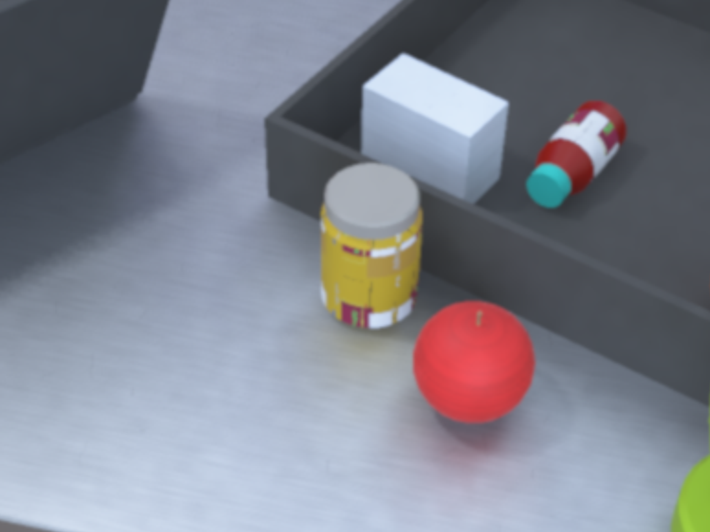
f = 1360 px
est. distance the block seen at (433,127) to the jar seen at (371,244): 14cm.
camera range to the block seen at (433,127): 98cm.
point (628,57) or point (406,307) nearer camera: Point (406,307).
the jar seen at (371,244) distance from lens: 88cm.
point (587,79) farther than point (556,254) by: 25cm.
